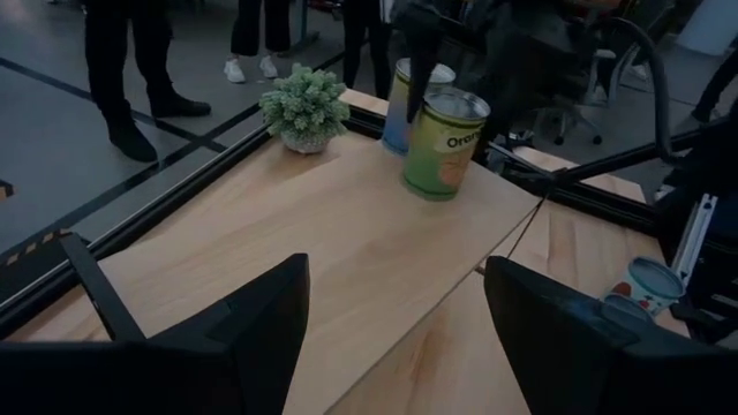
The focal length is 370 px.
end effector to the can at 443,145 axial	26.6 centimeters.
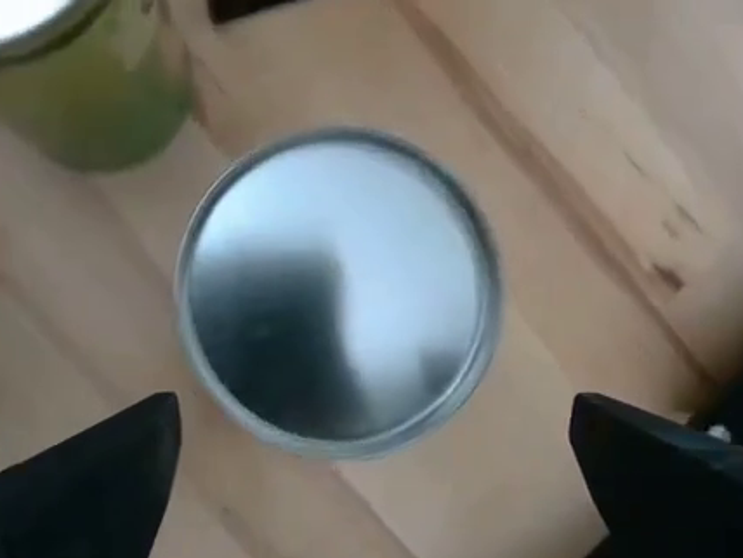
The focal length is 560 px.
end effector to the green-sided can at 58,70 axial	3.6 centimeters.
